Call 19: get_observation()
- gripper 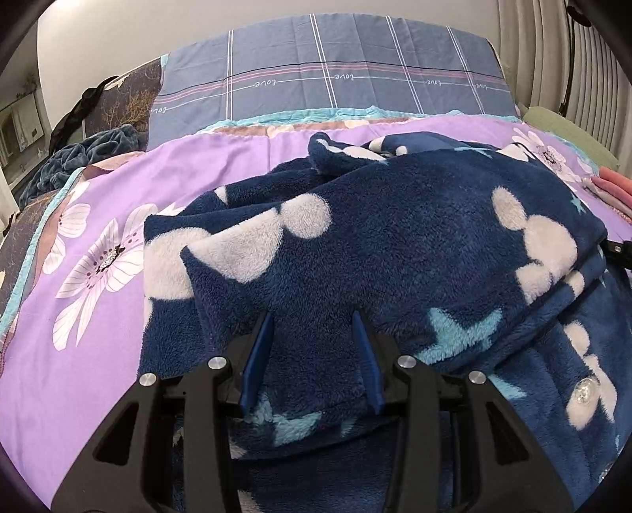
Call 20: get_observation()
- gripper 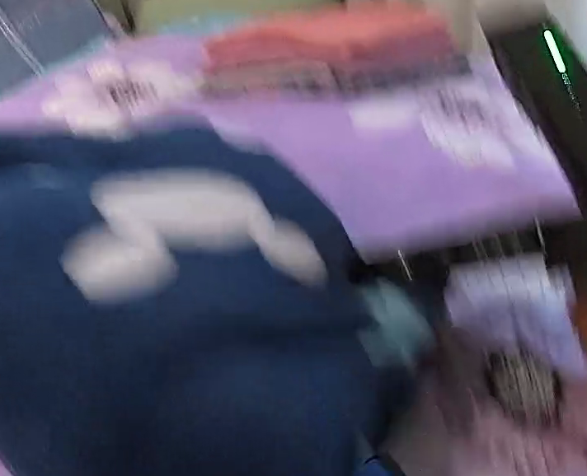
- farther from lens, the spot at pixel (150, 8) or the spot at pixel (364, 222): the spot at pixel (150, 8)
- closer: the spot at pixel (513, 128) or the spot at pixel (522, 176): the spot at pixel (522, 176)
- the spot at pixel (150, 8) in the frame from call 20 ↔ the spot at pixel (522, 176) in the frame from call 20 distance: 1142 millimetres
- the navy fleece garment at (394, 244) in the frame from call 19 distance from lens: 112 millimetres
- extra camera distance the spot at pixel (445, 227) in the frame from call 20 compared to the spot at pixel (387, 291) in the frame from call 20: 127 millimetres
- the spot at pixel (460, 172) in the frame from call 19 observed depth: 125 millimetres
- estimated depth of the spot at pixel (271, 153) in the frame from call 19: 461 millimetres
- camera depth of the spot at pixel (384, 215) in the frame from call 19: 120 millimetres
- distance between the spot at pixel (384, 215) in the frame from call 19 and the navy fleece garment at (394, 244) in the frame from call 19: 17 millimetres
